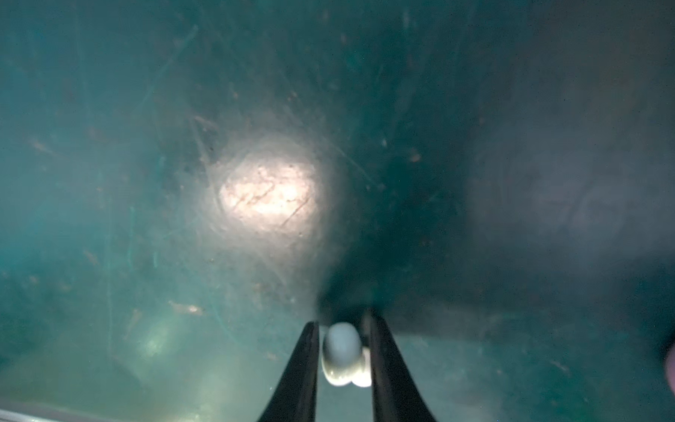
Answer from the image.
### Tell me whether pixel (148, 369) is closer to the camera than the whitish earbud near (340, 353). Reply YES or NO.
NO.

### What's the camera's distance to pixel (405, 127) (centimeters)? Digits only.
6.5

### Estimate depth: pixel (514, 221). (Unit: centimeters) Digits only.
7.3

